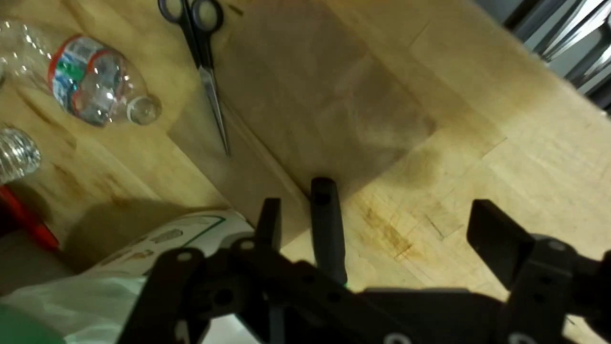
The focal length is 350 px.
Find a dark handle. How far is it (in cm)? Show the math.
Pixel: (325, 210)
Edge pixels: (311, 232), (342, 230)
Size in the image = √((342 − 311)² + (232 − 230)²) = 31 px
Real size ≈ 2.8 cm
Depth = focal length × real size / size in the image = 350 × 2.8 / 31 = 31.6 cm
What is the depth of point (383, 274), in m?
0.33
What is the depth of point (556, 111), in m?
0.22
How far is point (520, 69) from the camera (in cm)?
21.8
